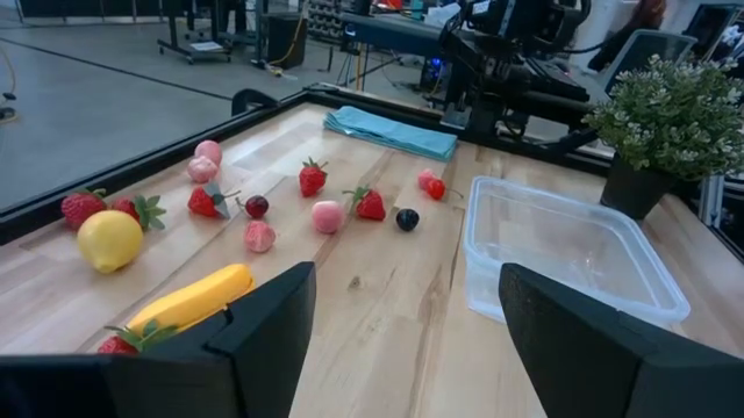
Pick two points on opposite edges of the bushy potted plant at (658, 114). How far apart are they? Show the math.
True size: about 15.4 cm
Edge pixels: (638, 71), (690, 179)
Size in the image = sqrt((690 - 638)^2 + (179 - 71)^2) = 120 px
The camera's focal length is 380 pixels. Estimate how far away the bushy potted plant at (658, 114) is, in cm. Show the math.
Depth = focal length * true size / size in the image = 380 * 15.4 / 120 = 48.8 cm
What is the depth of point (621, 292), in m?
0.37
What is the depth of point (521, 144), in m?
0.71
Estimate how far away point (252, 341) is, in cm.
6.4
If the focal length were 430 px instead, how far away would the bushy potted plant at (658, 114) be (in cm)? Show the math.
Depth = focal length * true size / size in the image = 430 * 15.4 / 120 = 55.2 cm
